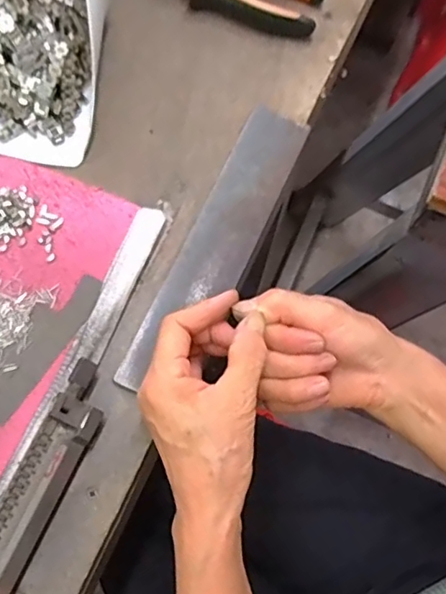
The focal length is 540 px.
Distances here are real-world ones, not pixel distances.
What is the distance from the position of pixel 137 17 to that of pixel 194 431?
37.1 cm

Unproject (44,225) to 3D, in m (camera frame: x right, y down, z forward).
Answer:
(-0.131, -0.052, 0.401)

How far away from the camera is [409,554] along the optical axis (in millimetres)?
431

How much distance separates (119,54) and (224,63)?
3.47 inches

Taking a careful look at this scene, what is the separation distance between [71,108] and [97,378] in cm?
21.7

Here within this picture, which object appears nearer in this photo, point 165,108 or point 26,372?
point 26,372

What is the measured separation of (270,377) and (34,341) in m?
0.166

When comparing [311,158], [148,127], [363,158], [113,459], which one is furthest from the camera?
[311,158]

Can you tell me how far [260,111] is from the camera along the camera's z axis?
0.445 m

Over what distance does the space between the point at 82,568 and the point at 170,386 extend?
0.464ft

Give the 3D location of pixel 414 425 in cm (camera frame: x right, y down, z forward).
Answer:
(13.0, 8.8, 37.0)

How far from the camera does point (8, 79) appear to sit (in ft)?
1.377

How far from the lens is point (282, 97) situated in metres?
0.461

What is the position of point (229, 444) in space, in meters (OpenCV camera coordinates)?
(0.003, 0.082, 0.294)

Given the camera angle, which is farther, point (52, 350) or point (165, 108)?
point (165, 108)

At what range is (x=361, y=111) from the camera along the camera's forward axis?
1.343m

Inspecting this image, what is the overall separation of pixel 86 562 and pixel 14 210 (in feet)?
0.830

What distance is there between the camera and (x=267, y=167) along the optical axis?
43.3 cm

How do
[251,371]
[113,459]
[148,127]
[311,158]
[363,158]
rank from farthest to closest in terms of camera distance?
1. [311,158]
2. [363,158]
3. [148,127]
4. [113,459]
5. [251,371]

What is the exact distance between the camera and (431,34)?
1217 mm

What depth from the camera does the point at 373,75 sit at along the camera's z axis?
1.338 m

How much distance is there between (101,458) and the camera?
1.174 ft

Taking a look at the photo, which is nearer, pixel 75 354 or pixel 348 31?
pixel 75 354
